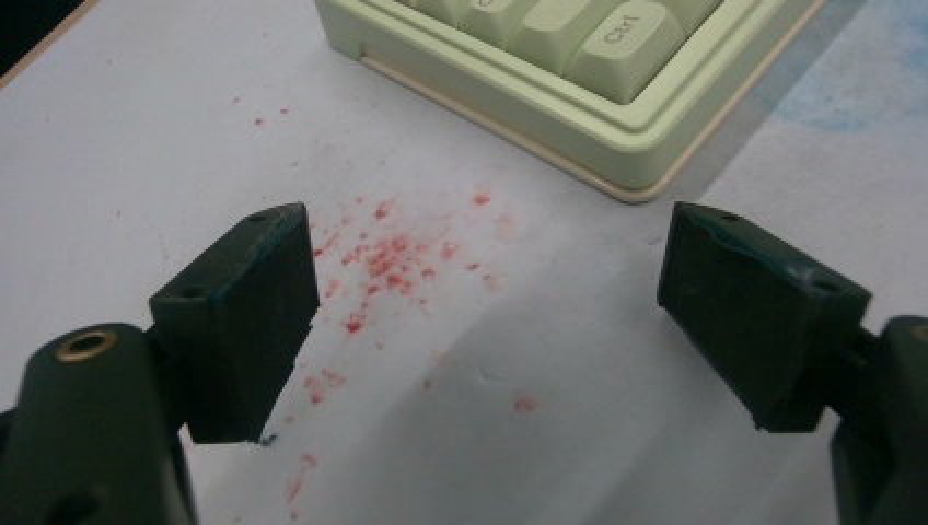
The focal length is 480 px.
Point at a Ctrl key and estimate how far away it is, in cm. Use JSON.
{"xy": [627, 49], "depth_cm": 10.3}
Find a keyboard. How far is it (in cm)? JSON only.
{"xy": [607, 82], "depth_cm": 10.7}
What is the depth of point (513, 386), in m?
0.110
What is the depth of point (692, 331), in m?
0.094
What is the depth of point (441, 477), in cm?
10.6
